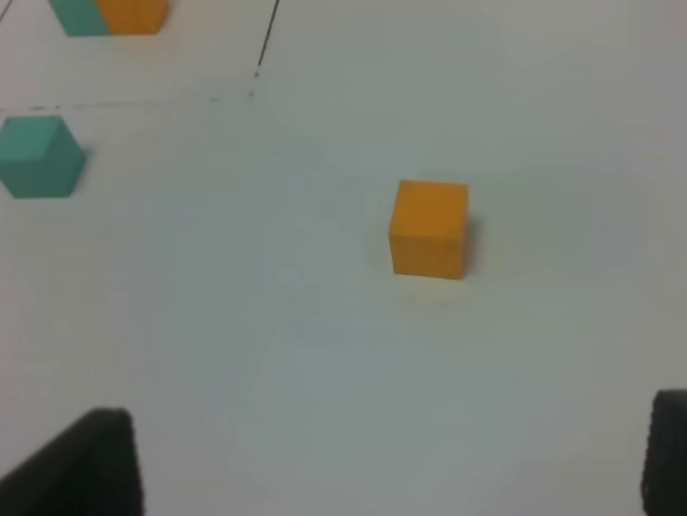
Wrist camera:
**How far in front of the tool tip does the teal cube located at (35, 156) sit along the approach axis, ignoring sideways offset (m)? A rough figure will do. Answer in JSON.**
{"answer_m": 0.36}

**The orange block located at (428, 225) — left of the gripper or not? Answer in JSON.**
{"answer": false}

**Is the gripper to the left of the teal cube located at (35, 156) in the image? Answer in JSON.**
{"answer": false}

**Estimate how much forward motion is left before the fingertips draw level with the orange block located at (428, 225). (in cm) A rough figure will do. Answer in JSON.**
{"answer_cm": 27}

